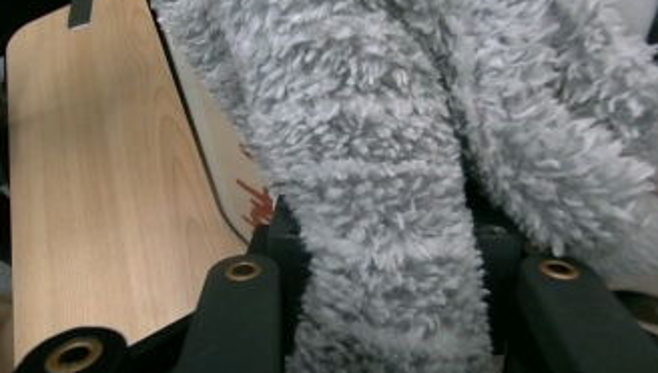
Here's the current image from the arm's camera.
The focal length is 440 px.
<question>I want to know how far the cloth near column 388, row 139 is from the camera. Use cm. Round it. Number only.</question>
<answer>7</answer>
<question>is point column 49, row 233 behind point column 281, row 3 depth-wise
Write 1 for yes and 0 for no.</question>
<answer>1</answer>
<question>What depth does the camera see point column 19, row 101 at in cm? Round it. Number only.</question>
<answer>36</answer>
